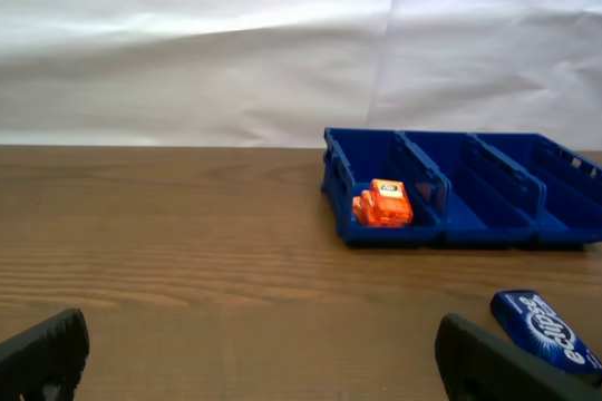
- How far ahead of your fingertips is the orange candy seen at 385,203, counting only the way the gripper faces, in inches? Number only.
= 11.3
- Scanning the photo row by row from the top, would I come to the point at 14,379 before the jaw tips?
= no
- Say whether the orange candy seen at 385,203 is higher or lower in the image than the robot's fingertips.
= higher
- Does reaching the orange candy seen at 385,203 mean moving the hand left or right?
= right
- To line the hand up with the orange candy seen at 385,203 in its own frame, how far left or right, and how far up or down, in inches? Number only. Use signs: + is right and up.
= [+4.9, -4.0]
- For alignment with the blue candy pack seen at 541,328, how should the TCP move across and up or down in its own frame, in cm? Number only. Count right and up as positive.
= [+21.1, -13.5]
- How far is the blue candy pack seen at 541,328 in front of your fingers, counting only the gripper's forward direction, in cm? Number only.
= 14.5
